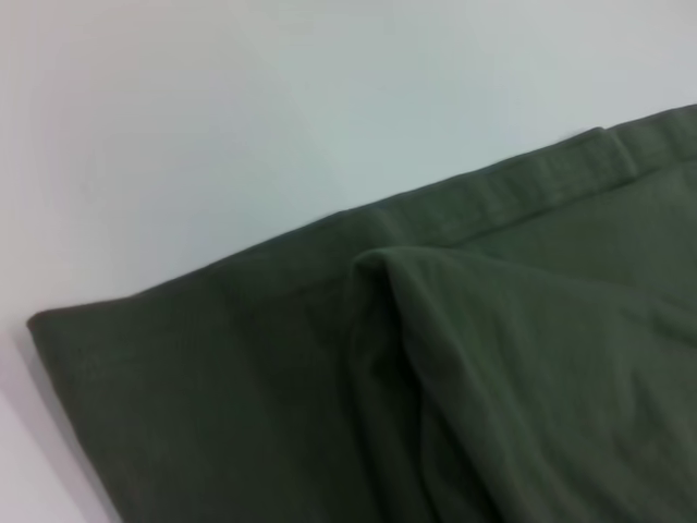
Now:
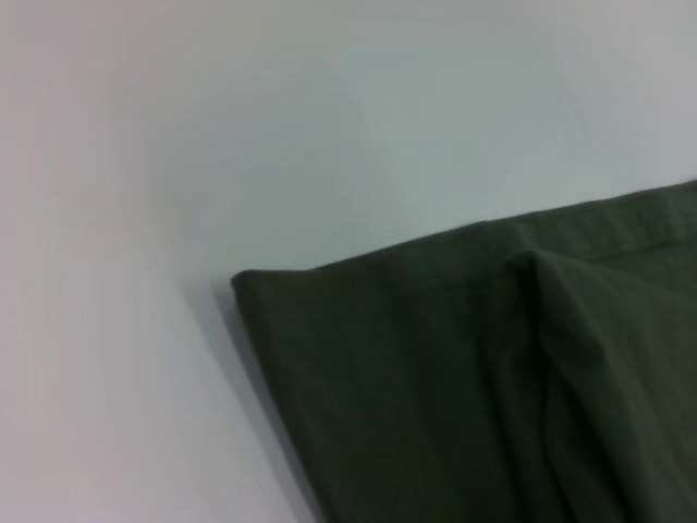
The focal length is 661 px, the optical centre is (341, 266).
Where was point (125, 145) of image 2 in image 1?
out of view
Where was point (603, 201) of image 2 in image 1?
[473, 172]
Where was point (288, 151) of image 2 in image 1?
[104, 155]
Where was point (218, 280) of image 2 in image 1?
[17, 324]
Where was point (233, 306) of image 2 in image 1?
[34, 353]
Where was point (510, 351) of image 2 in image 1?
[369, 358]
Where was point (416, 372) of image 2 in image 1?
[265, 397]
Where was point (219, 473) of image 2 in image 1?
out of view
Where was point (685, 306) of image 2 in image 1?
[555, 283]
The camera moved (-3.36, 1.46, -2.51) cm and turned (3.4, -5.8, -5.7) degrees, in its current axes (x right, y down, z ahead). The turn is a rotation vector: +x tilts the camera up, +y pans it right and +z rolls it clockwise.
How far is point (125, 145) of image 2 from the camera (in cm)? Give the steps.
Match in image 1: out of view, so can't triangulate
Depth by eye ~ 23.7 cm
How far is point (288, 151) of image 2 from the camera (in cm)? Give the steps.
Match in image 1: (104, 155)
Lens distortion: small
Corrected for the turn = (104, 155) rotated by (-3.4, 5.8, 5.7) degrees = (188, 179)
Disparity in x = 188 - 288 = -100 px
Pixels from centre = 188 - 341 = -153 px
Depth = (focal length * move right - pixels from centre * move ahead) / disparity = (661 * (-3.36) - (-153) * (-2.51)) / (-100) = (-2220.96 - 384.03) / (-100) = -2604.99 / (-100) = 26.0 cm
